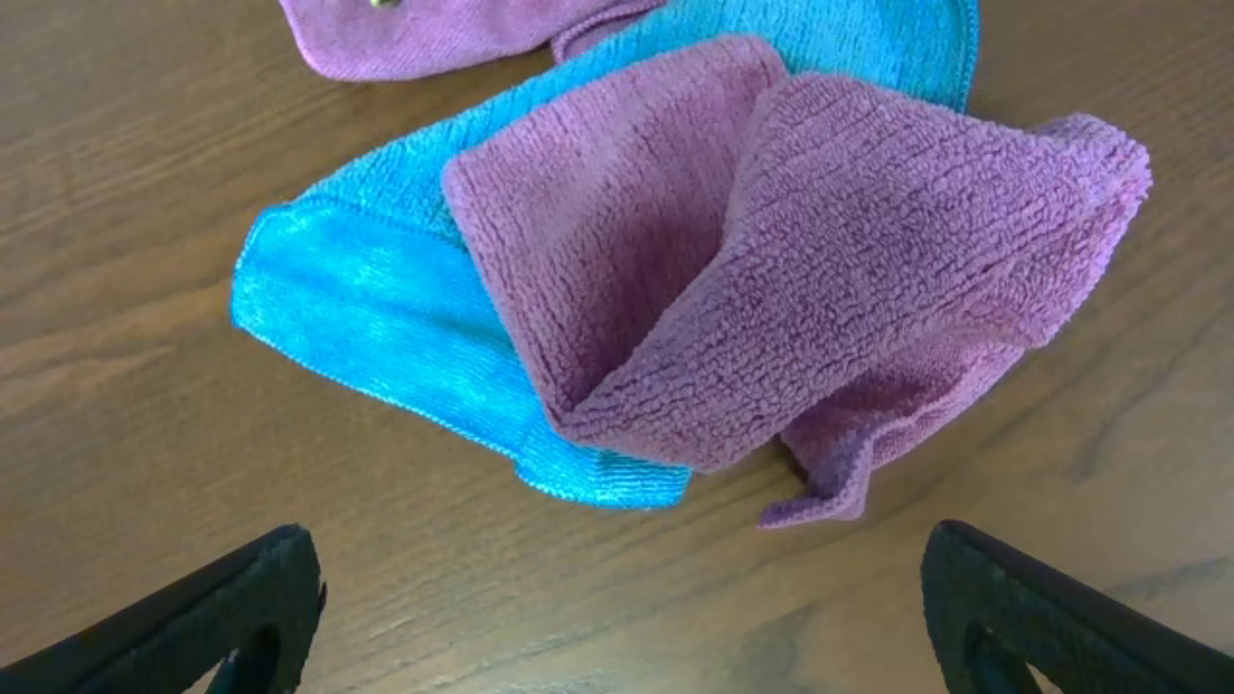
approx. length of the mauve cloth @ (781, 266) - 6.8 in.
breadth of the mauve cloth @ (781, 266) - 3.7 in.
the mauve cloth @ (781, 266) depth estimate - 5.8 in.
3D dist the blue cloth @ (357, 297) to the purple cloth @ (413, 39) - 4.2 in.
